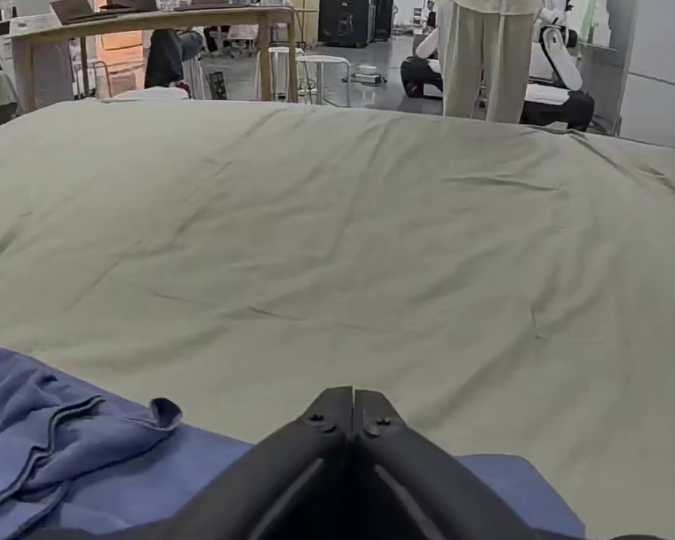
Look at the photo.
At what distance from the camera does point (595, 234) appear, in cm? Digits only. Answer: 48.5
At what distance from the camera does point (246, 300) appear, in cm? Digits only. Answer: 37.2
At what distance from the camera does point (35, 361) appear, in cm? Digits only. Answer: 27.8
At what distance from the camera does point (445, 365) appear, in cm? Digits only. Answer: 31.1
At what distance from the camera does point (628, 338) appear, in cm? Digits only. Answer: 32.2
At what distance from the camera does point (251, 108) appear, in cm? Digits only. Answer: 99.7
